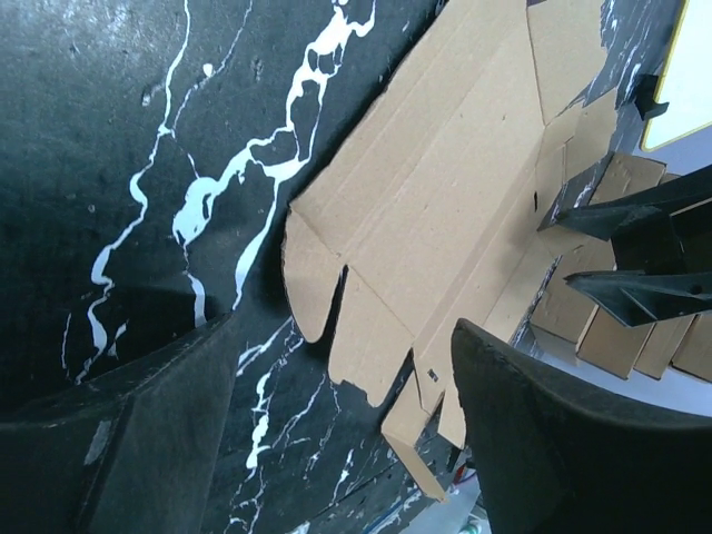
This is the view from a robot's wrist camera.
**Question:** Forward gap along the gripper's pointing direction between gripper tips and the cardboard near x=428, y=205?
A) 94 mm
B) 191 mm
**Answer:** A

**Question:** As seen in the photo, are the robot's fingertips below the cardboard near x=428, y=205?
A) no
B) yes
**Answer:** B

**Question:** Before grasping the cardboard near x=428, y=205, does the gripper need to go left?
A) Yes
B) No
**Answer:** B

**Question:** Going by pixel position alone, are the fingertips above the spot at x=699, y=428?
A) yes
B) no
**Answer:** A

